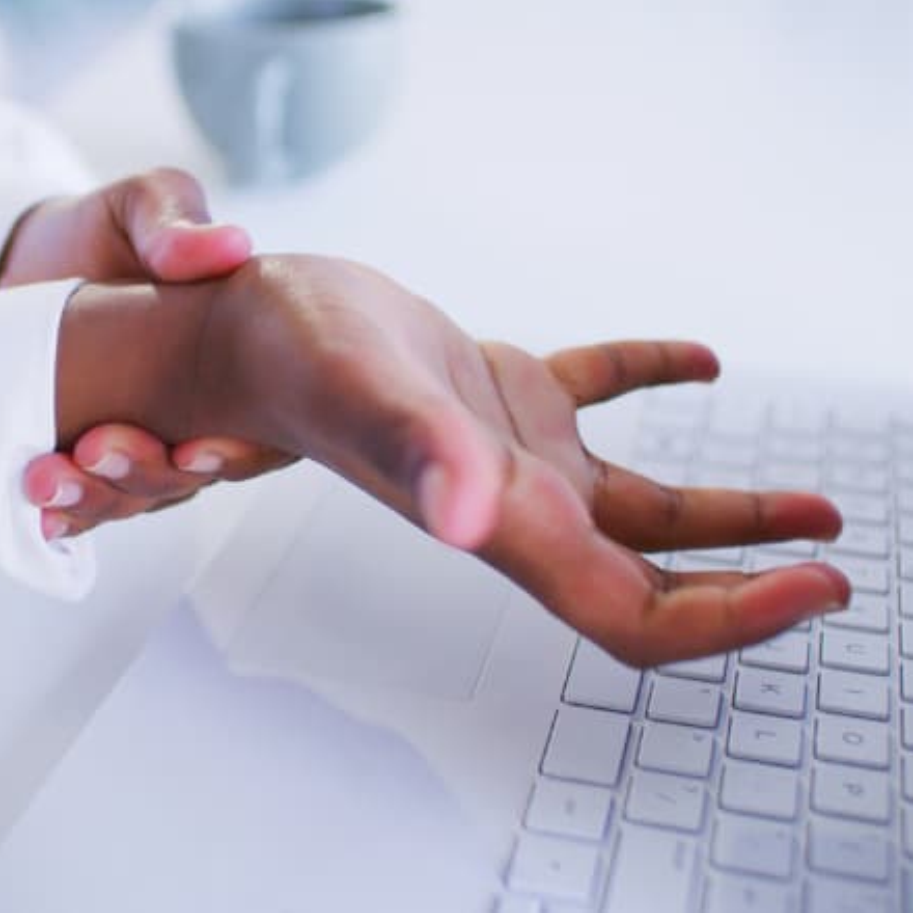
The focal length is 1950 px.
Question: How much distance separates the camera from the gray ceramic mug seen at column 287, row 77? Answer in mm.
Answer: 802 mm

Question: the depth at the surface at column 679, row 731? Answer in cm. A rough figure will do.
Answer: 50 cm

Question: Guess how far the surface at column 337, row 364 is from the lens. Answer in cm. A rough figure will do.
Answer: 49 cm

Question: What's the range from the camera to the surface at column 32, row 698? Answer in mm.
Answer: 541 mm

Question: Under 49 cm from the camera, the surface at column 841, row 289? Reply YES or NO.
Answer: NO

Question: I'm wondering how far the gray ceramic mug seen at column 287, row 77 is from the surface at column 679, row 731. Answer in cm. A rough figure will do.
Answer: 38 cm

